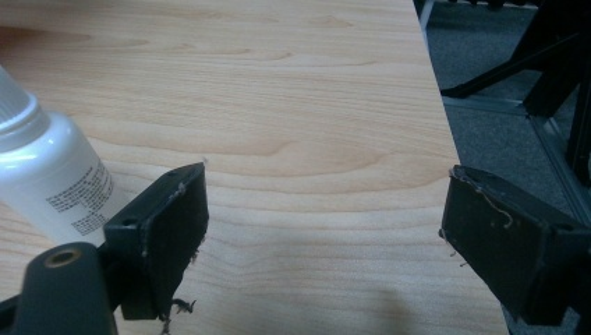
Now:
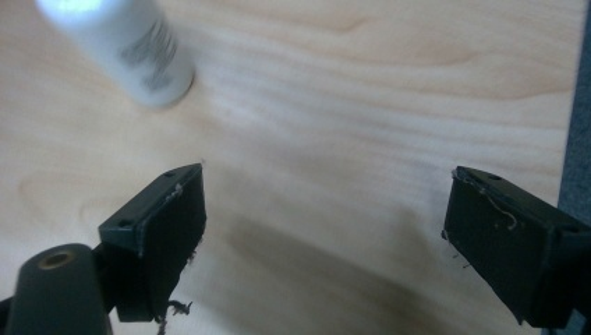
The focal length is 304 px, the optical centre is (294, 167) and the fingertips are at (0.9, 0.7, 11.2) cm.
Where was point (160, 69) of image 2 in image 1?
[93, 212]
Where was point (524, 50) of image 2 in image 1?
[417, 149]
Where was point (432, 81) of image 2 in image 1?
[354, 183]
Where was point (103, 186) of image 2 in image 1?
out of view
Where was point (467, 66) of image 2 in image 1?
[378, 166]
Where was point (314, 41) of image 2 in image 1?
[245, 166]
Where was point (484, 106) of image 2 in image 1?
[402, 196]
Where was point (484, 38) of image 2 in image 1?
[384, 144]
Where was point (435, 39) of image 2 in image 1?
[347, 150]
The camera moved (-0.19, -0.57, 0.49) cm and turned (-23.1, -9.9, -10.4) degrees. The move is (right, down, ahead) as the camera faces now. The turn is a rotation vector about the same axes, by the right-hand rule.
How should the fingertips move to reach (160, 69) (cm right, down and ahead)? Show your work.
In image 1: (93, 212)
Lens distortion: small
Corrected for the turn = (93, 212) rotated by (23.1, 9.9, 10.4) degrees = (161, 58)
Shift in y = 58 - 69 = -11 px
Pixels from centre = 58 - 167 = -109 px
Depth = (focal length * move down - pixels from centre * move ahead) / shift = (304 * (-0.57) - (-109) * 0.49) / (-11) = (-173.28 - (-53.41)) / (-11) = -119.87 / (-11) = 10.9 cm
Right of the camera = (x - centre x) * depth / focal length = (160 - 294) * 10.9 / 304 = -4.8 cm
Down from the camera = (y - centre y) * depth / focal length = (69 - 167) * 10.9 / 304 = -3.5 cm
Offset = (right, down, depth) - fingertips = (-4.8, -3.5, 10.9) - (0.9, 0.7, 11.2) = (-5.7, -4.2, -0.3) cm
Between the fingers? no
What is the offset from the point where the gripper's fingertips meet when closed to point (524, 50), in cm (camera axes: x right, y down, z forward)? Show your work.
In image 1: (417, 149)
Lens distortion: small, but the parallax is too slight for a reliable depth
Depth ≈ 13.5 cm
Right of the camera = (x - centre x) * depth / focal length = (524 - 294) * 13.5 / 304 = 10.2 cm
Down from the camera = (y - centre y) * depth / focal length = (50 - 167) * 13.5 / 304 = -5.2 cm
Offset = (right, down, depth) - fingertips = (10.2, -5.2, 13.5) - (0.9, 0.7, 11.2) = (9.3, -5.9, 2.3) cm
Between the fingers? no
